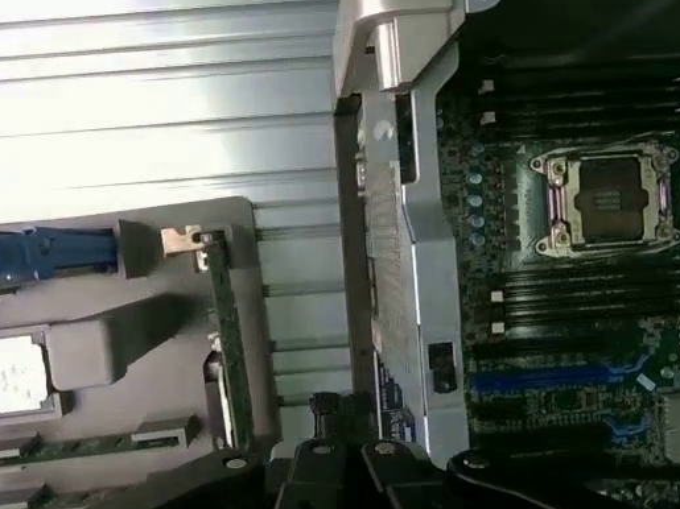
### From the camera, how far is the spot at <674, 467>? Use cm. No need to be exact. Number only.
37

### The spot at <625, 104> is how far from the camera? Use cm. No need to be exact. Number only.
36

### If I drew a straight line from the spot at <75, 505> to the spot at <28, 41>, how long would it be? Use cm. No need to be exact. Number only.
33

